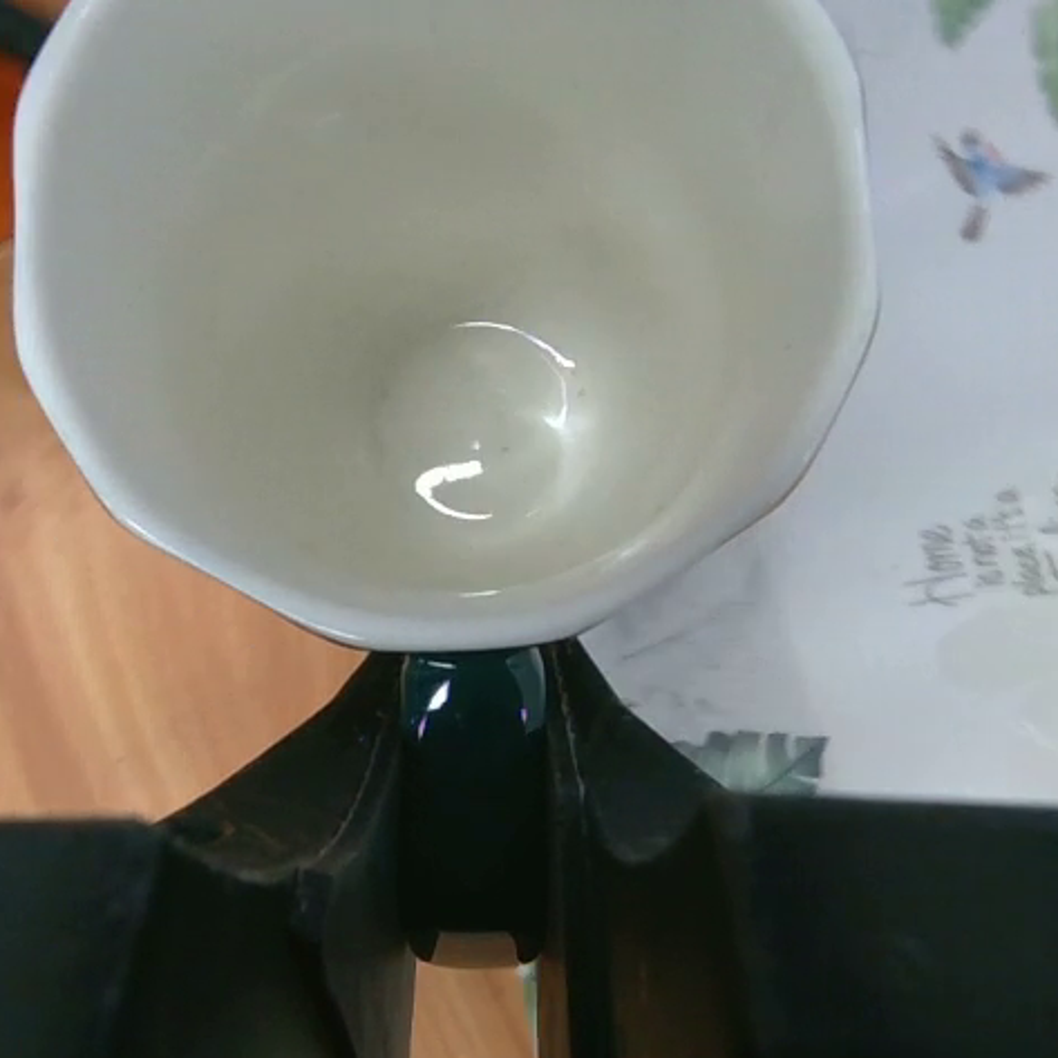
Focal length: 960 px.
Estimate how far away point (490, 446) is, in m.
0.15
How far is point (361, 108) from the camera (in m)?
0.12
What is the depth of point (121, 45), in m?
0.09
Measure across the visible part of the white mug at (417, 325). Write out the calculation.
Real size ≈ 7.9 cm
Opposite edges: (16, 325), (873, 325)
Size in the image = 873 - 16 = 857 px
